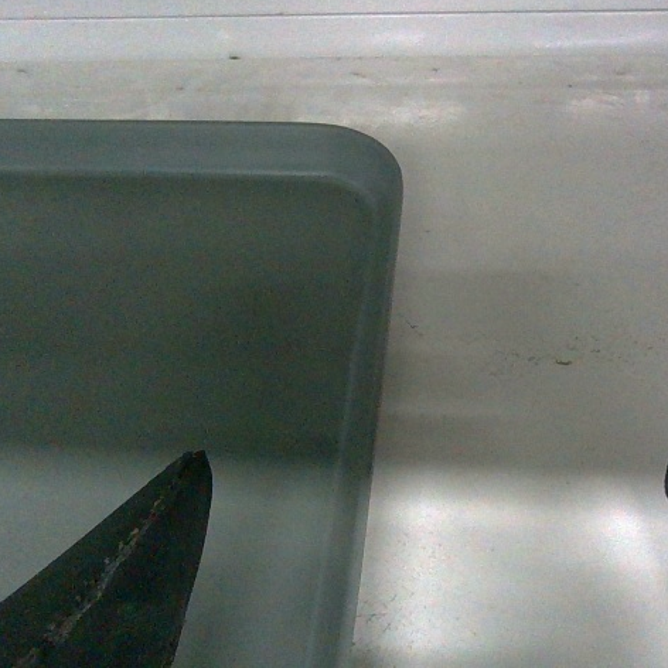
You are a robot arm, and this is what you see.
the tray lateral offset from jaws (centimetres; count right as positive): -7
lens-to-tray distance (centimetres): 18
